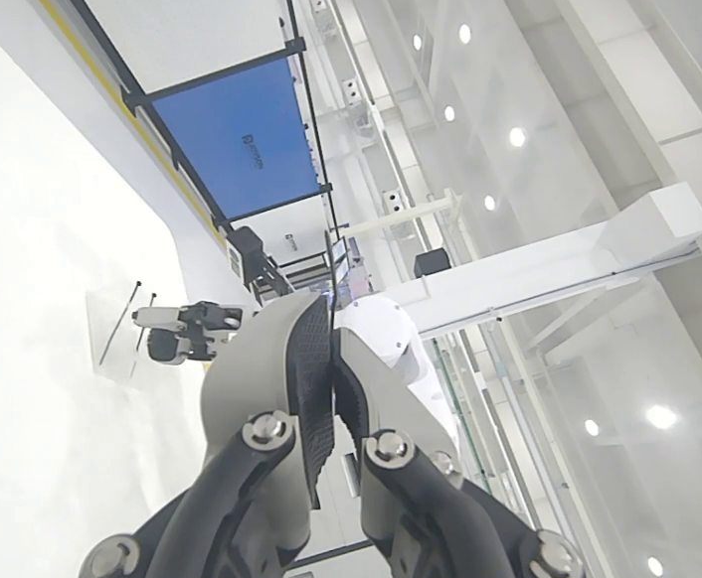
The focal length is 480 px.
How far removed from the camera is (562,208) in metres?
3.715

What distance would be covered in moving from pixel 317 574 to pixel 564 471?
12.337 feet

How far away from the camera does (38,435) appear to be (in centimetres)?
33.5

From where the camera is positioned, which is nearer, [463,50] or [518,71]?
[518,71]

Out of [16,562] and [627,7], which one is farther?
[627,7]

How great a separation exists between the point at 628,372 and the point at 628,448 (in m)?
0.645

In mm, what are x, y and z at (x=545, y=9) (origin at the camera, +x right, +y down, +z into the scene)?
(1485, -2141, 3714)

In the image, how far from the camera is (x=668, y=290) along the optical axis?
2975mm

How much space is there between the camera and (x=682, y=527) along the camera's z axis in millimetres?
3149

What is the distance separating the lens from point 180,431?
1.961 ft

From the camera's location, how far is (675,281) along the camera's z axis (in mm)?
2912

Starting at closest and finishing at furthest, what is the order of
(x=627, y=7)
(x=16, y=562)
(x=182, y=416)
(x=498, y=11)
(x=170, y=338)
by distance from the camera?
(x=16, y=562)
(x=170, y=338)
(x=182, y=416)
(x=627, y=7)
(x=498, y=11)

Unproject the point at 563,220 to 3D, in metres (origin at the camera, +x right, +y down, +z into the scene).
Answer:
(1.685, -0.530, 3.738)

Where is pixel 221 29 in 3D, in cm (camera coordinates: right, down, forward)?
(-63.5, -125.8, 225.9)

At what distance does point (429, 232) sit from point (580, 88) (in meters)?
2.101

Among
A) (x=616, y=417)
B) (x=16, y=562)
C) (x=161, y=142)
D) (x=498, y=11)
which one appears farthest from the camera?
(x=498, y=11)

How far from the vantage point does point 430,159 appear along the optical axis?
17.212ft

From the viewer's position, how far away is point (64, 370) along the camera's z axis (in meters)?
0.394

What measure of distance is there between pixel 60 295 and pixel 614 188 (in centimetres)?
361.3

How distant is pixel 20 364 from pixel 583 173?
3771 millimetres

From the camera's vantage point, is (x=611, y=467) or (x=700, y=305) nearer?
(x=700, y=305)

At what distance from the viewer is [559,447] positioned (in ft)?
13.856

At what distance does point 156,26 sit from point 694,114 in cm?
289.9
